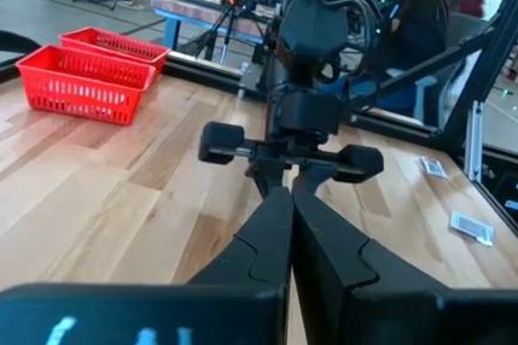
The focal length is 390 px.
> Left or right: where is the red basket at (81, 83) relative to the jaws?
left
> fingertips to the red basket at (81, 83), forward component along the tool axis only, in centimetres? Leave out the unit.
38.1
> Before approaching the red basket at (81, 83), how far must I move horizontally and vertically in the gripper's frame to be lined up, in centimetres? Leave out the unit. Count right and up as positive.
-23.3, -4.0
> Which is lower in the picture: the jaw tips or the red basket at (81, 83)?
the jaw tips
